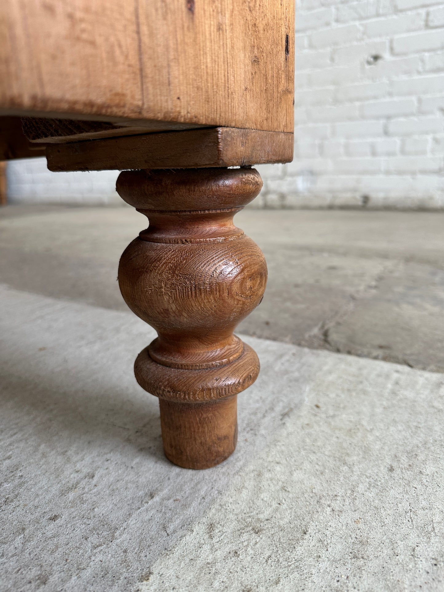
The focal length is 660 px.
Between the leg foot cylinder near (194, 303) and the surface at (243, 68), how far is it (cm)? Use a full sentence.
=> The surface at (243, 68) and the leg foot cylinder near (194, 303) sit about 11.5 centimeters from each other.
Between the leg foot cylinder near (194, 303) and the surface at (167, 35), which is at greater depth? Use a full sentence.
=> Between the leg foot cylinder near (194, 303) and the surface at (167, 35), the one lying at greater depth is the leg foot cylinder near (194, 303).
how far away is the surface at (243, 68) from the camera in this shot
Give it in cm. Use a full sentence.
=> Seen from the camera, the surface at (243, 68) lies at a depth of 30.8 centimeters.
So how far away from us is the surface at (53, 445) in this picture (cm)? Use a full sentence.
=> Measured from the camera, the surface at (53, 445) is 41.4 centimeters away.
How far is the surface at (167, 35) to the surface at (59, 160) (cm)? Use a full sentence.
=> The actual distance between the surface at (167, 35) and the surface at (59, 160) is close to 11.8 centimeters.
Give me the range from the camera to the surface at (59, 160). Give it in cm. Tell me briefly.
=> The surface at (59, 160) sits 36.5 centimeters from the camera.
